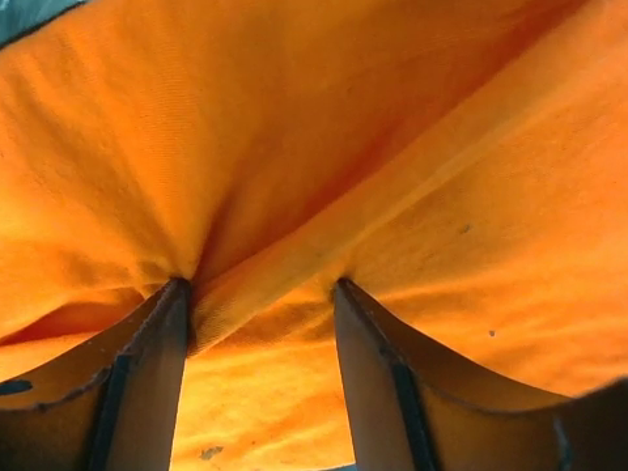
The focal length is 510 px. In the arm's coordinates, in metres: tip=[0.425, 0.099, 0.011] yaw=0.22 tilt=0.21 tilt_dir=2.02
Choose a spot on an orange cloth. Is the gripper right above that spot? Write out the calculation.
Orange cloth: pixel (415, 101)
Spot straight below the gripper: (259, 292)
Gap right in the image ≈ 0.036 m
Gap up in the image ≈ 0.057 m
Image right, in the arm's axes = (cos(yaw), sin(yaw)) = (cos(0.22), sin(0.22)) = (0.976, 0.218)
Image up, in the arm's axes = (-sin(yaw), cos(yaw)) = (-0.218, 0.976)
Move = gap right * image right + gap up * image up = 0.036 * (0.976, 0.218) + 0.057 * (-0.218, 0.976) = (0.023, 0.063) m
Target = tip + move = (0.425, 0.099) + (0.023, 0.063) = (0.448, 0.162) m
Length of the move = sqrt(0.023^2 + 0.063^2) = 0.067 m
Lined up (within 0.02 m)? 0.067 >= 0.02, so no
